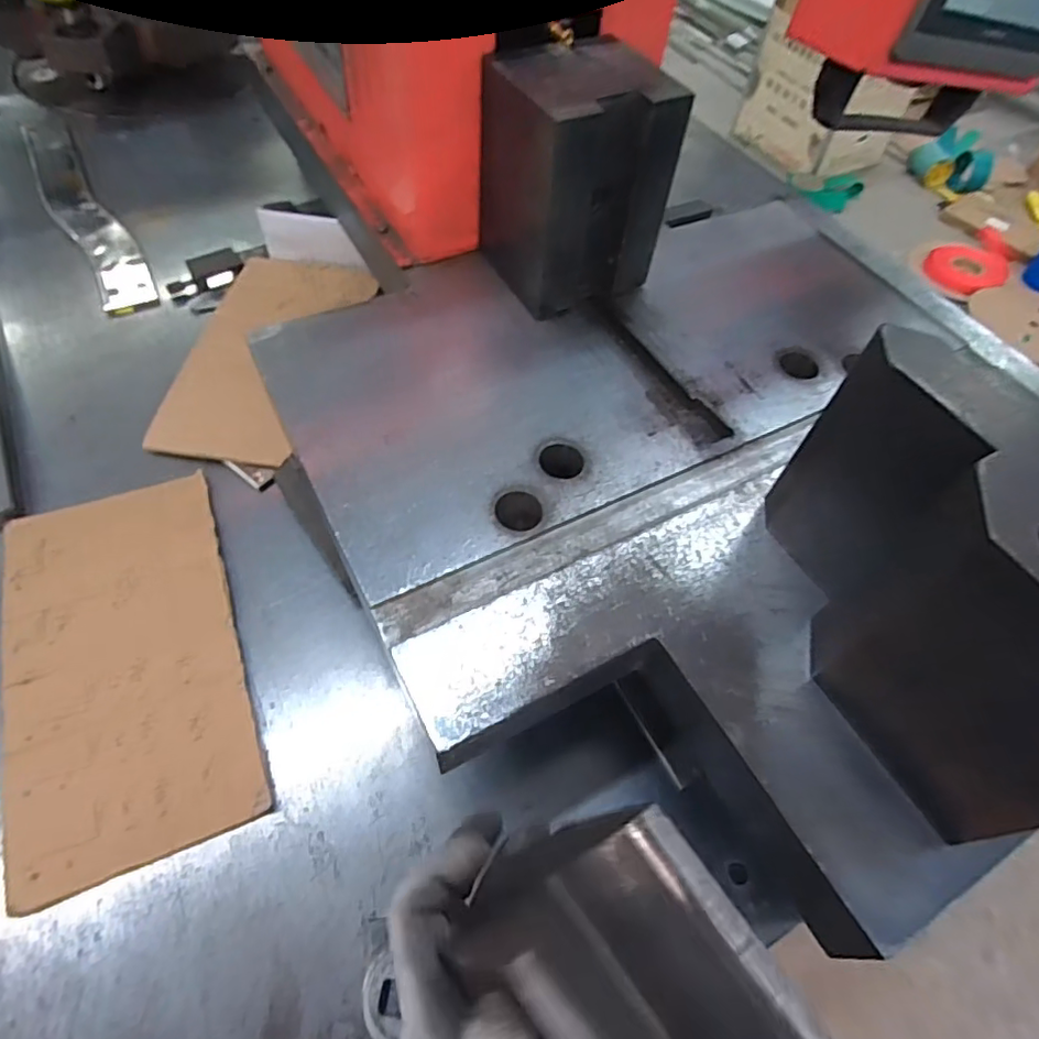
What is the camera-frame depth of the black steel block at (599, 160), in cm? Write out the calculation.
Edges: (549, 43), (549, 318)
Physical size across the view ≈ 22.9 cm
Size in pixels = 318 - 43 = 275 px
Focal length ≈ 630 px
Distance = focal length × physical size / size in pixels = 630 × 22.9 / 275 = 52.5 cm
